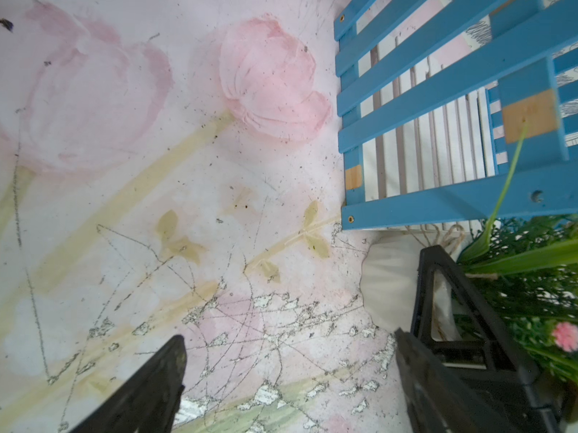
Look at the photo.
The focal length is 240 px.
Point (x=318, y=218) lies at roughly 9 in from the camera.
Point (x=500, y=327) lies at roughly 5 in from the camera.
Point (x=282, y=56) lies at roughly 9 in from the camera.
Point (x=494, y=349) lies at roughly 5 in from the camera.
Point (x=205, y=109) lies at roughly 7 in from the camera.
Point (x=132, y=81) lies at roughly 6 in from the camera.
